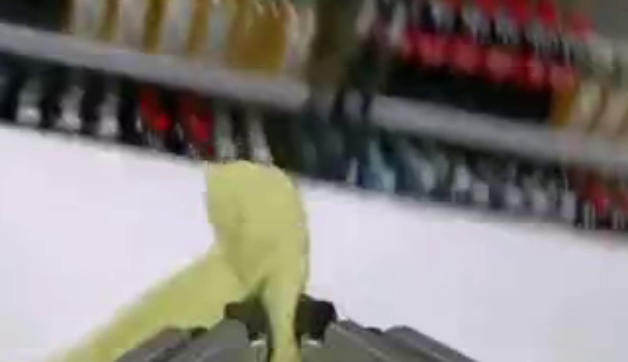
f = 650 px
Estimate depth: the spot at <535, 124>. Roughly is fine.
1386 mm
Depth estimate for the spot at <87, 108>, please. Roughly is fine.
1166 mm
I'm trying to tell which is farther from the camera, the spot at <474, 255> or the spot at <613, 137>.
the spot at <613, 137>
